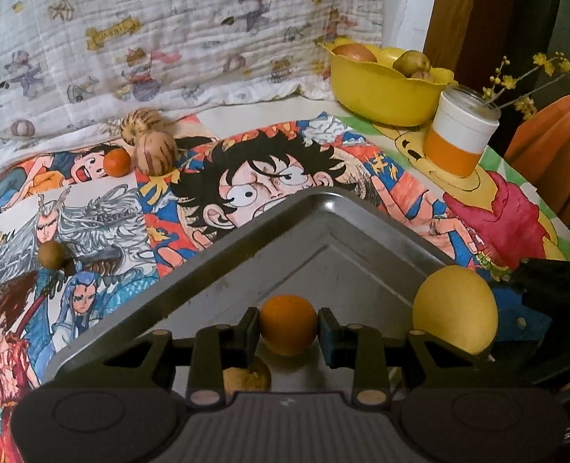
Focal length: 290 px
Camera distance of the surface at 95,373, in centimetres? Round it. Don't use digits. Six centimetres
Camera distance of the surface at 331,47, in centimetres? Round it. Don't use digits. Thirty-eight centimetres
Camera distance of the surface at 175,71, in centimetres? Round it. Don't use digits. Thirty-one centimetres
